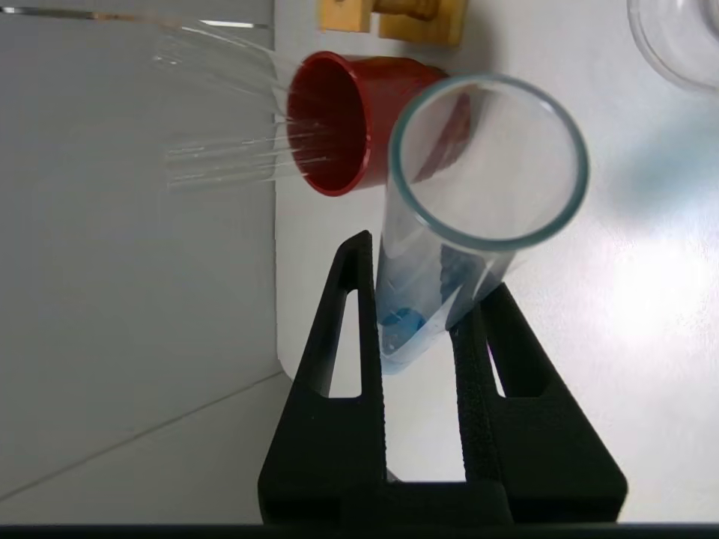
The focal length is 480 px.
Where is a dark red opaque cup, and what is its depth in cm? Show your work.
Pixel: (341, 159)
Opposite edges: (308, 183), (381, 57)
Span in the image = sqrt((381 - 308)^2 + (183 - 57)^2) = 146 px
Actual span: about 8.6 cm
Distance from the camera = focal length * actual span / span in the image = 480 * 8.6 / 146 = 28.3 cm
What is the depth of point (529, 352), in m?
0.09
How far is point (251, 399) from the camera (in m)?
0.62
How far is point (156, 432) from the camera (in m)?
0.54
